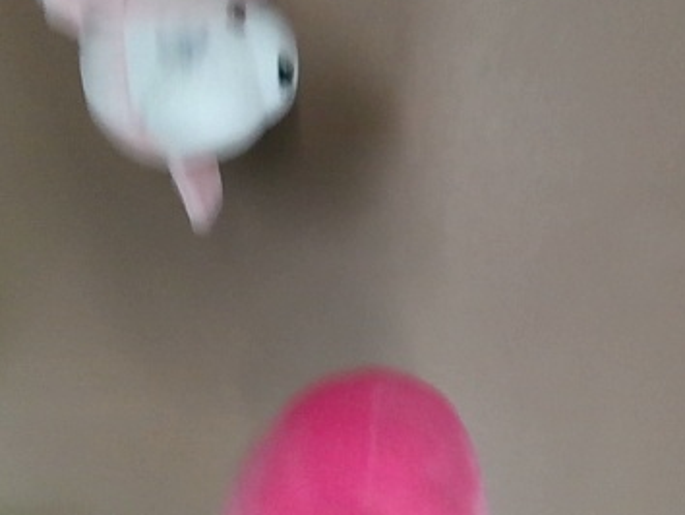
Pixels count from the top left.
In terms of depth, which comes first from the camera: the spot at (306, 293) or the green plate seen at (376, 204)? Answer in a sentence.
There isn't a green plate in this view.
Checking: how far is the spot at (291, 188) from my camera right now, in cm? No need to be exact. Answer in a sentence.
The camera is separated from the spot at (291, 188) by 61 centimeters.
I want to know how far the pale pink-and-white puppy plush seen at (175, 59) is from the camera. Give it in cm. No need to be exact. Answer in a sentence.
The depth of the pale pink-and-white puppy plush seen at (175, 59) is 41 centimeters.
